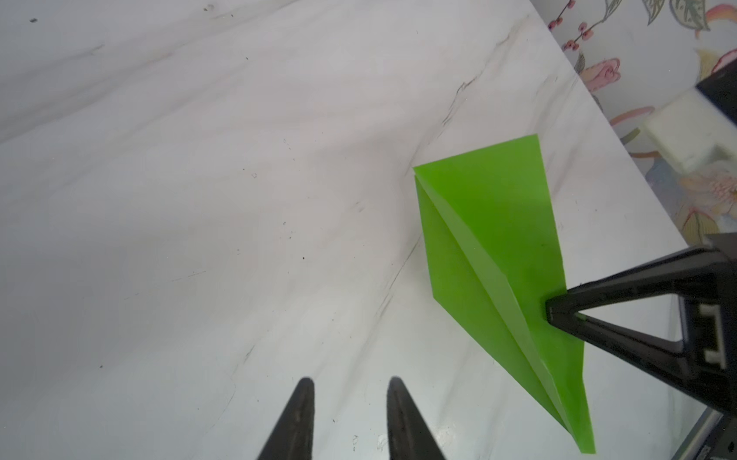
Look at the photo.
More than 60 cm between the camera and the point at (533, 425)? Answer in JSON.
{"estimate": false}
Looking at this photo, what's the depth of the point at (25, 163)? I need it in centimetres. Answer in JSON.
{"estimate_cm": 20.7}
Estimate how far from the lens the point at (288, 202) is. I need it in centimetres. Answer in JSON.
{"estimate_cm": 27.6}
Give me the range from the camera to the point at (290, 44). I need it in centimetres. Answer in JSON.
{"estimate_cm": 34.1}
